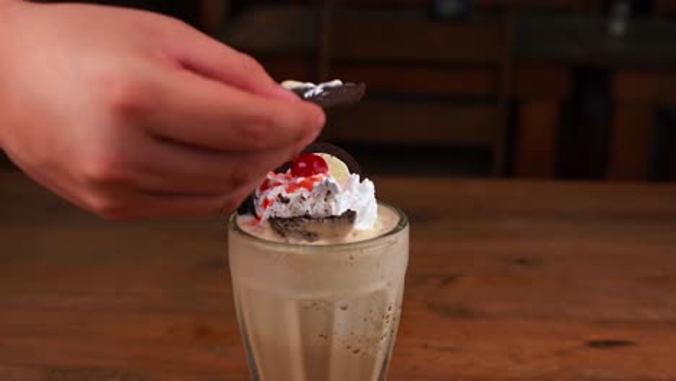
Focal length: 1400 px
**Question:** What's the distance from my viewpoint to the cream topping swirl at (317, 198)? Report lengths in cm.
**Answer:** Looks like 65 cm.

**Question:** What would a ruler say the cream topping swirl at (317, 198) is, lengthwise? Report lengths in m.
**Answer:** Maybe 0.06 m.

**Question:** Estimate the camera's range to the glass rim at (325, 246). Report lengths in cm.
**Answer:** Around 64 cm.

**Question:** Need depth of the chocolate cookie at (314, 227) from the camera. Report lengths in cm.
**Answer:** About 65 cm.

